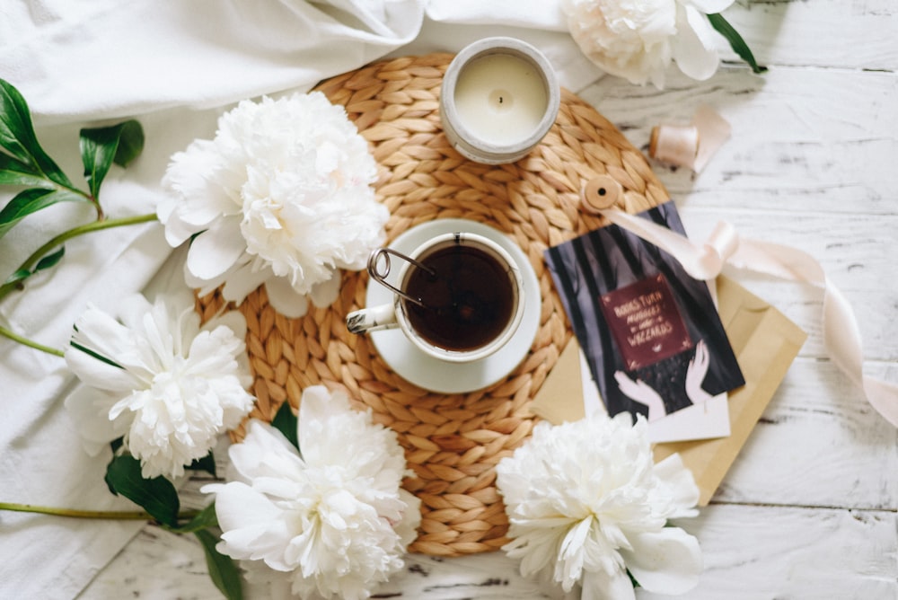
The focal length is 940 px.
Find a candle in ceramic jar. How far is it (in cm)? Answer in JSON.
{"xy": [498, 100], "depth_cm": 71.2}
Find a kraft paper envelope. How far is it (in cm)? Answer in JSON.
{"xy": [746, 403], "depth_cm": 74.3}
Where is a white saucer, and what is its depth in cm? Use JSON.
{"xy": [440, 368], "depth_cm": 70.8}
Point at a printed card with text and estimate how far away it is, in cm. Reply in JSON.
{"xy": [642, 322], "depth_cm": 74.4}
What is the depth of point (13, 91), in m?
0.69
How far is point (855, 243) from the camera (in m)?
0.79
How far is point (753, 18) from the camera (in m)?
0.79
